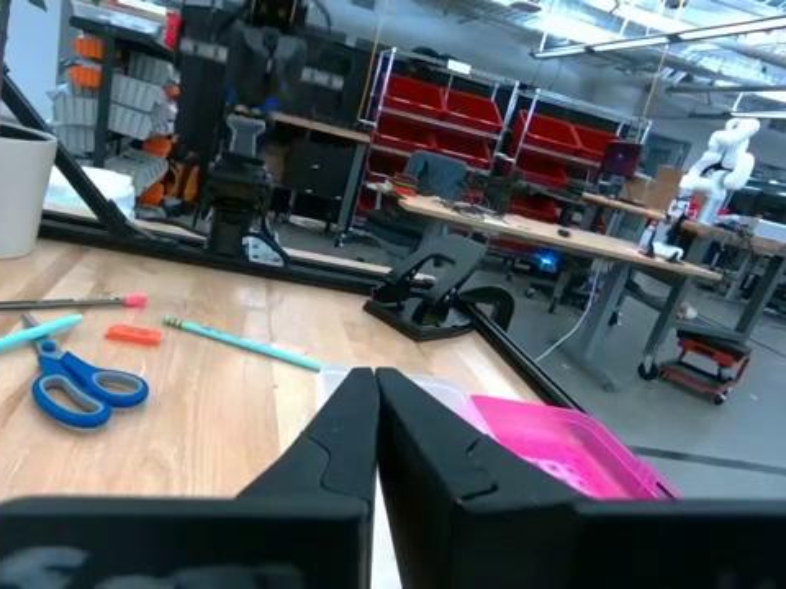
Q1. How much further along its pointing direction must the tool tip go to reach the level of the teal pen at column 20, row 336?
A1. 0.301 m

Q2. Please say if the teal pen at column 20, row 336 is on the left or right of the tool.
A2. left

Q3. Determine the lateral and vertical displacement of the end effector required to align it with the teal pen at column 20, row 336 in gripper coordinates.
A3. left by 0.260 m and down by 0.128 m

